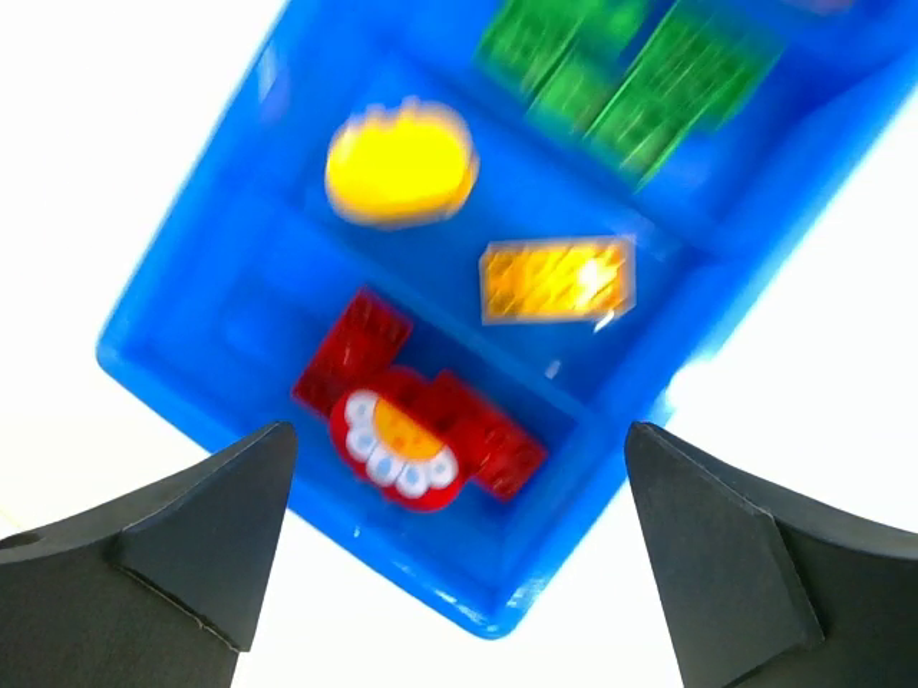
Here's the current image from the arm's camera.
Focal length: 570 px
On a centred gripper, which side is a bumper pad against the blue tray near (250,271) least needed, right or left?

right

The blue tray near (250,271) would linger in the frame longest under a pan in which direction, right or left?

left

